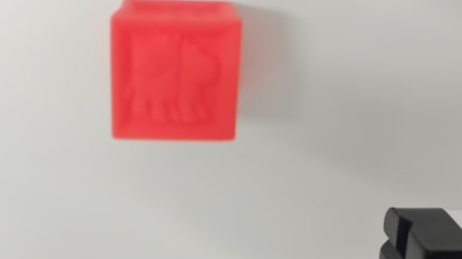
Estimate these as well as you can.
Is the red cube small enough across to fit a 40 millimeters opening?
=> nope
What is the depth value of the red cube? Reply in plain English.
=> Close to 212 millimeters.
